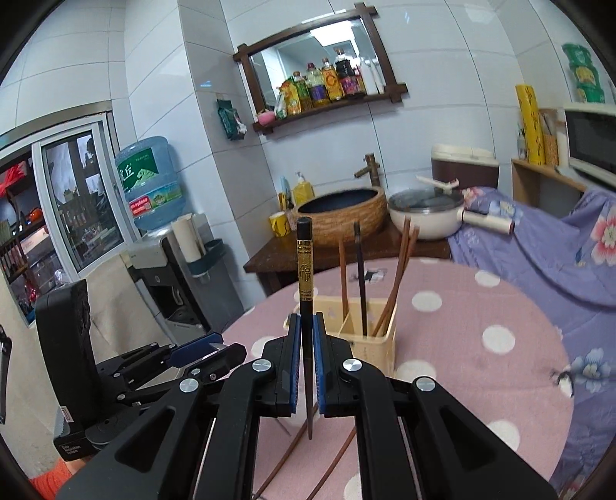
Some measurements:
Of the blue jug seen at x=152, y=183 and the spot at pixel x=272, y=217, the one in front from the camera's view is the blue jug seen at x=152, y=183.
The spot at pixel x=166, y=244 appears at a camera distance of 30.8 inches.
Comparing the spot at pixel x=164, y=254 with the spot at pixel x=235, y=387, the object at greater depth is the spot at pixel x=164, y=254.
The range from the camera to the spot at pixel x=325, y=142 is 41.8 inches.
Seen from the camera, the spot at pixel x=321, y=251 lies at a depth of 34.4 inches.
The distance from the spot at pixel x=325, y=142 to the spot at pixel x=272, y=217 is 18.0 inches.
